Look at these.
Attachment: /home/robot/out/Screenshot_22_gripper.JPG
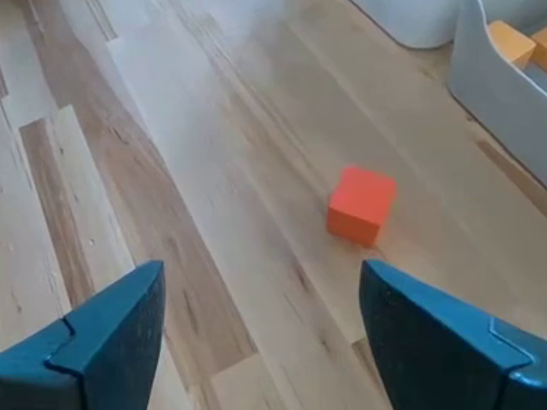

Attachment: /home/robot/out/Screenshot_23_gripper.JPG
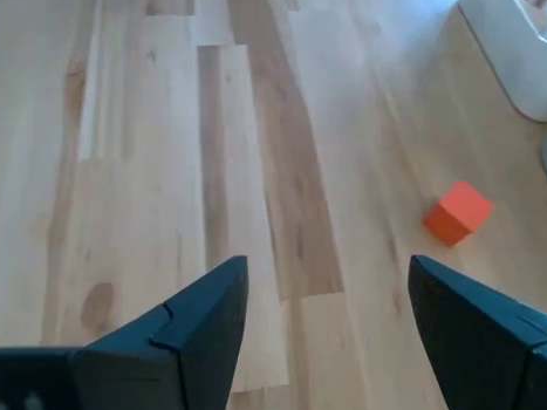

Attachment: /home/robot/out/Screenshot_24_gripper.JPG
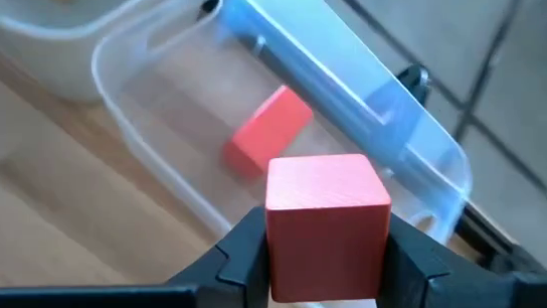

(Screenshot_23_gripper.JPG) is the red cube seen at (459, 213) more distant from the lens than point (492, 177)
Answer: Nope
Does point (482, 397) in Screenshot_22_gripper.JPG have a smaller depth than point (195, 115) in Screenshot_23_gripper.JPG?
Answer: Yep
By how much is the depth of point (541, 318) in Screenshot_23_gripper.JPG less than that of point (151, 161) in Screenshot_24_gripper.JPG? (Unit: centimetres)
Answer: 14.4 cm
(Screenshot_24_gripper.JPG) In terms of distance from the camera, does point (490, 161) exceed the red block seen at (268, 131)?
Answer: Yep
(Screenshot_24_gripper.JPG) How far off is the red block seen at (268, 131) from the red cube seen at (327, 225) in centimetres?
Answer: 14.1 cm
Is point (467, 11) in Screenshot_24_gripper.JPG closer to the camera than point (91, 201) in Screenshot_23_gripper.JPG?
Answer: Nope
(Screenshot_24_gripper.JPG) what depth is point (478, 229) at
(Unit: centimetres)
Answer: 28.1 cm
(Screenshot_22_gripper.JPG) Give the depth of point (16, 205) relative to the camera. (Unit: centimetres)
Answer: 29.6 cm
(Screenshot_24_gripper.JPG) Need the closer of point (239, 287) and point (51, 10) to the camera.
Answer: Point (239, 287)
